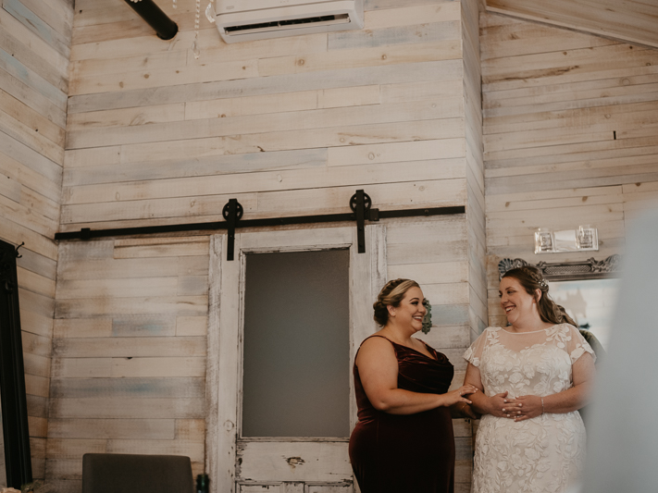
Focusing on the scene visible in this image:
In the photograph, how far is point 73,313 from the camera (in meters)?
3.77

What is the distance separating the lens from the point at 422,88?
356 cm

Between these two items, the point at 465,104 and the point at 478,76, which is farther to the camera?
the point at 478,76

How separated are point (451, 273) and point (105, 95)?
2262 millimetres

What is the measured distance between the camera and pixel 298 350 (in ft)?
11.3

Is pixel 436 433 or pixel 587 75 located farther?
pixel 587 75

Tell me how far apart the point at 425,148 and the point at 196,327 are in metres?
1.51

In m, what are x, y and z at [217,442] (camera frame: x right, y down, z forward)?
(-0.55, 0.97, 3.38)

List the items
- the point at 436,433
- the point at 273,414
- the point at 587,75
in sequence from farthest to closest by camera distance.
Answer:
the point at 587,75 → the point at 273,414 → the point at 436,433

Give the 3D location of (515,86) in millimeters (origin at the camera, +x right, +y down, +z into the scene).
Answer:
(1133, -975, 4152)

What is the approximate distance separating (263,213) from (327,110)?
2.13ft

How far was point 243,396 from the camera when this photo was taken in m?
3.43

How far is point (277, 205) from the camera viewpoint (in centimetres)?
362

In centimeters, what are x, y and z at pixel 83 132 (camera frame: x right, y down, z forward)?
(-143, -66, 399)

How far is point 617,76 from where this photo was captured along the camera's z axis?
13.1 feet

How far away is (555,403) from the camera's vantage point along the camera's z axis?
2658mm

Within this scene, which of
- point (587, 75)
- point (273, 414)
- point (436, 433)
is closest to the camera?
point (436, 433)

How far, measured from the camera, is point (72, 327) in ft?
12.3

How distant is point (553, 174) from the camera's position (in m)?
3.96

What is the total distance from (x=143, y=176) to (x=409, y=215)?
153 cm

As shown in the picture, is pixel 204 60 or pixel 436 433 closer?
pixel 436 433

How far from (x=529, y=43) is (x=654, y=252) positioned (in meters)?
3.75

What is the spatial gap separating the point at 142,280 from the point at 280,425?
3.62ft
